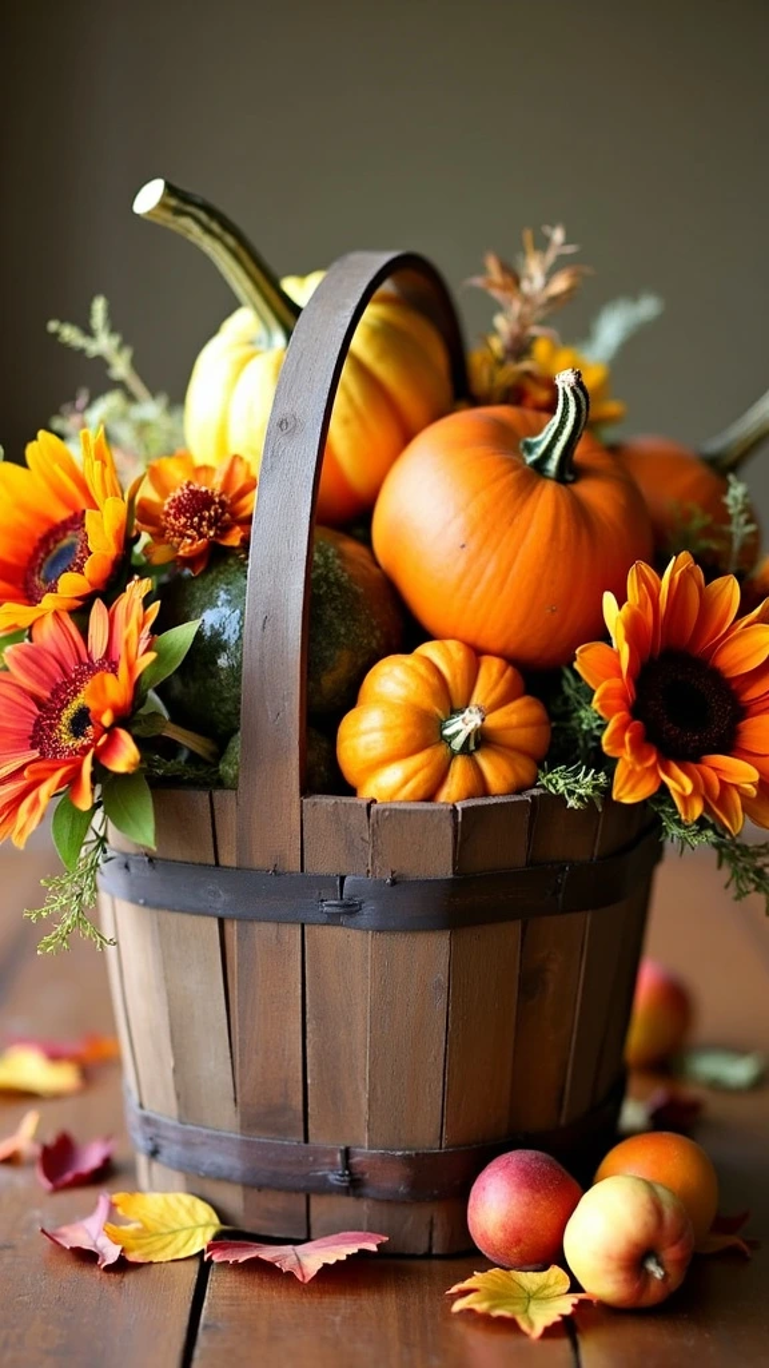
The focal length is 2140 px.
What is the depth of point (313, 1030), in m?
1.031
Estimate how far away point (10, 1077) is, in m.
1.274
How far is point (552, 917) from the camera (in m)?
1.039
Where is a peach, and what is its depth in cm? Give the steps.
Position in the image: (629, 1243)
Endpoints: (622, 1174), (634, 1307)
Size in pixels = √((634 - 622)² + (1307 - 1174)²) = 134 px
Real size ≈ 6.0 cm
Distance = focal length × real size / size in pixels = 2140 × 6.0 / 134 = 95.8 cm
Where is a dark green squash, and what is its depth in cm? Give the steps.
Position in the image: (331, 633)
Endpoints: (162, 688), (394, 595)
Size in pixels = √((394 - 162)² + (688 - 595)²) = 250 px
Real size ≈ 12.5 cm
Distance = focal length × real size / size in pixels = 2140 × 12.5 / 250 = 107.0 cm
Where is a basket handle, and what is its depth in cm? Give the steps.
Position in the image: (291, 543)
Endpoints: (242, 865), (363, 251)
Size in pixels = √((363 - 242)² + (865 - 251)²) = 626 px
Real size ≈ 29.2 cm
Distance = focal length × real size / size in pixels = 2140 × 29.2 / 626 = 99.8 cm
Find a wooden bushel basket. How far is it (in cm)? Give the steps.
Position in the image: (361, 923)
Endpoints: (333, 267), (394, 1252)
Size in pixels = √((394 - 333)² + (1252 - 267)²) = 987 px
Real size ≈ 47.7 cm
Distance = focal length × real size / size in pixels = 2140 × 47.7 / 987 = 103.4 cm
